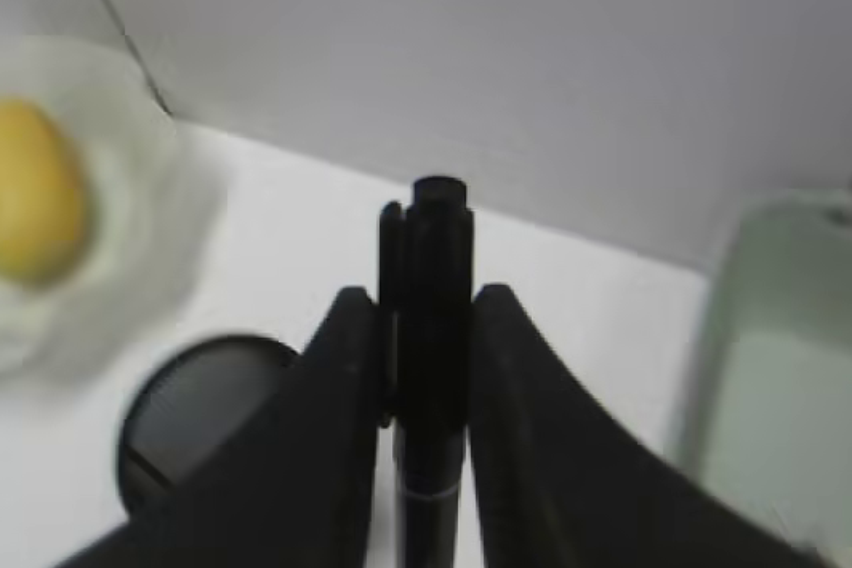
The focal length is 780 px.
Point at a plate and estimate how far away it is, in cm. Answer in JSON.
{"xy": [162, 175], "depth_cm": 45.6}
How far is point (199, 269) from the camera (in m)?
0.425
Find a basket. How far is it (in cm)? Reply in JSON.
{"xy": [817, 376], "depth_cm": 37.1}
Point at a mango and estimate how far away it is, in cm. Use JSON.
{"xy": [21, 188], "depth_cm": 40.9}
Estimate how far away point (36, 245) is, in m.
0.406
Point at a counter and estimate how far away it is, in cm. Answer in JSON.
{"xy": [306, 229], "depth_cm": 43.3}
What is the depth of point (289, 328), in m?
0.404
